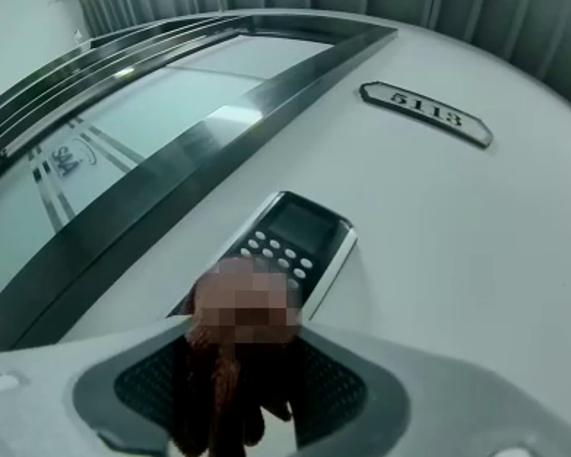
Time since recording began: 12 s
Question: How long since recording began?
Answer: It has been 12 seconds since recording began.

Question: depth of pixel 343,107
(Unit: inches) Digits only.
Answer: 14.0

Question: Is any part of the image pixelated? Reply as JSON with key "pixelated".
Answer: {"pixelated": true}

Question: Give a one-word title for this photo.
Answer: Keypad

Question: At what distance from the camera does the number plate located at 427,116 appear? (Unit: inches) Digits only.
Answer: 13.4

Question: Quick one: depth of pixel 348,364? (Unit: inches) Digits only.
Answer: 2.7

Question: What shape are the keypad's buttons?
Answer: The buttons are small ovals.

